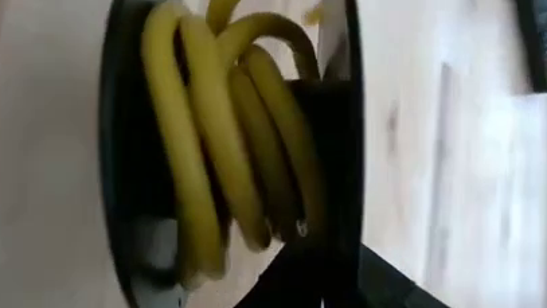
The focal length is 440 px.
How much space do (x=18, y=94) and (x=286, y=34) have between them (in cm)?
6.4

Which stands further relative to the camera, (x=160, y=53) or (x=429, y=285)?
(x=429, y=285)

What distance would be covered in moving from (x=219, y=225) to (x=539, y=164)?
435 mm

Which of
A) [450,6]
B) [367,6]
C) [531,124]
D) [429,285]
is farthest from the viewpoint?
[531,124]

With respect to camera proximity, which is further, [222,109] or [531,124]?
[531,124]

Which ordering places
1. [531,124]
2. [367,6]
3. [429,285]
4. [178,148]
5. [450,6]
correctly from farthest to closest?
[531,124], [450,6], [429,285], [367,6], [178,148]

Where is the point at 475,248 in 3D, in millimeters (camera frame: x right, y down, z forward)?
(140, 66, 297)

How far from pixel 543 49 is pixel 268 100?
0.393 m

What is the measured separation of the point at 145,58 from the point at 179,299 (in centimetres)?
4.2

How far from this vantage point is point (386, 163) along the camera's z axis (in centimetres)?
21.5

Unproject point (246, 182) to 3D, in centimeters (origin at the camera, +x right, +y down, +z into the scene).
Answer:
(-0.4, 0.5, 7.0)

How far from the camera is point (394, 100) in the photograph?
22.1 cm

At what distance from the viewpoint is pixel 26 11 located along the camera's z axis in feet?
0.339

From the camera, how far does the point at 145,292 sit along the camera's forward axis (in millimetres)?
68

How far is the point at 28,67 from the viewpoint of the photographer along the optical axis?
103mm

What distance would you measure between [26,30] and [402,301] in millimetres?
101

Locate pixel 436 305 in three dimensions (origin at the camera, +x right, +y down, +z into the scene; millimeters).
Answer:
(25, 23, 66)

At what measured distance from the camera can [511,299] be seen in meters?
0.352

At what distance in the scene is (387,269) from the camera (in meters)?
0.079

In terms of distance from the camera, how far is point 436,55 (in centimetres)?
25.8

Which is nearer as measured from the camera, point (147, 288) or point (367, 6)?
point (147, 288)

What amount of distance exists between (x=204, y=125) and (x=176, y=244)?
22 mm

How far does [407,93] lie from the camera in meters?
0.232
